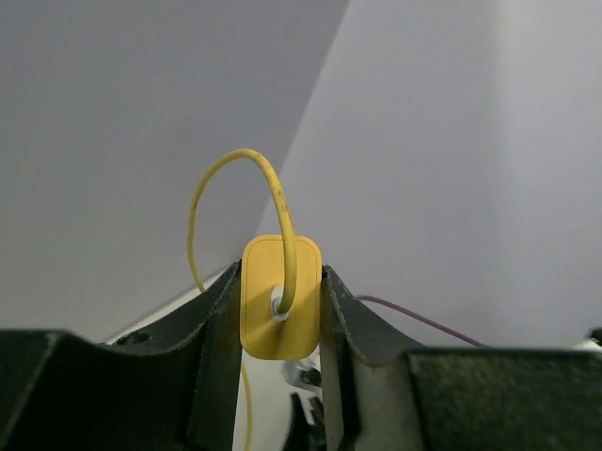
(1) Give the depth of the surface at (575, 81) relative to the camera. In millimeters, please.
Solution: I'd estimate 672 millimeters.
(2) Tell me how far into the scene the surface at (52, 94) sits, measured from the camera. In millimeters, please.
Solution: 354 millimeters from the camera.
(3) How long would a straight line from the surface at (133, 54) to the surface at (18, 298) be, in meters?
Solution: Close to 0.334 meters.
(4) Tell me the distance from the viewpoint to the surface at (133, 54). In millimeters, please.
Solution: About 405 millimeters from the camera.
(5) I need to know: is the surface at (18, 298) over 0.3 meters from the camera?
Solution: yes
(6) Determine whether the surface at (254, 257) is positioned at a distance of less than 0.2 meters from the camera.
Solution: yes
